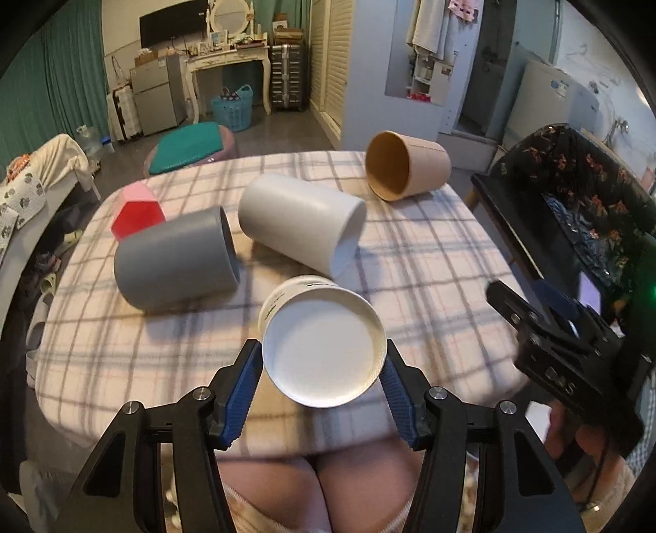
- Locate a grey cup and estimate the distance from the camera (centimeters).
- x=176, y=258, 16.1 centimeters
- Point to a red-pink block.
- x=137, y=211
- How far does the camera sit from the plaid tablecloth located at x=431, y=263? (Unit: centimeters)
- Somewhere near 24.3 centimeters.
